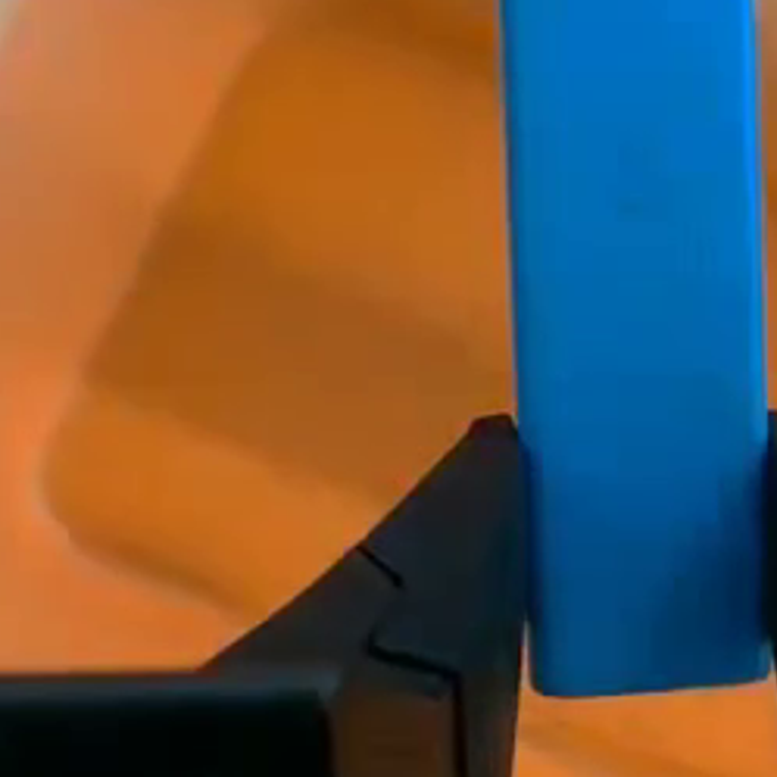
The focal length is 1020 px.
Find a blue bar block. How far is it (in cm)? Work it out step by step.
Location: (631, 123)
Opposite edges: (516, 309), (759, 299)
Apparent size = sqrt((759 - 516)^2 + (309 - 299)^2) = 243 px
Actual size: about 2.3 cm
Depth = focal length * actual size / apparent size = 1020 * 2.3 / 243 = 9.7 cm
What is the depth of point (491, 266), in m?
0.186
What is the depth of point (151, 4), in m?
0.179
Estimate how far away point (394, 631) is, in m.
0.063
